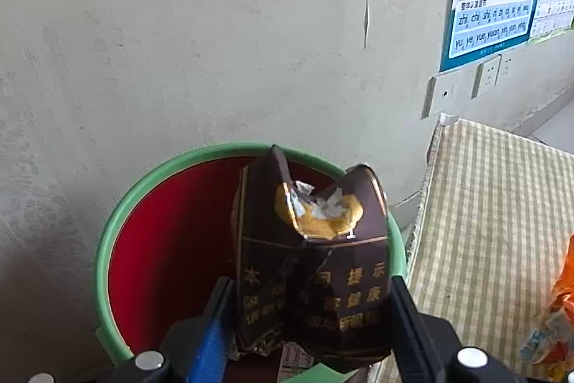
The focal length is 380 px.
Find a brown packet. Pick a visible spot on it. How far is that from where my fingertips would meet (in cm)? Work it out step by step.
Where the fingertips would meet: pixel (311, 290), depth ≈ 13.1 cm
Brown packet: pixel (313, 281), depth ≈ 9.3 cm
Forward = object depth - fingertip depth = 9.3 - 13.1 = -3.8 cm
Right of the fingertips ≈ 0.0 cm
Down from the fingertips ≈ -1.2 cm
Distance = √(forward² + right² + down²) = √((-3.8)² + 0.0² + (-1.2)²) = 4.0 cm
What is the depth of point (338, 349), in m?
0.096
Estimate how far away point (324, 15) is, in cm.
44.3
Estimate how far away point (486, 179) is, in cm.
37.2
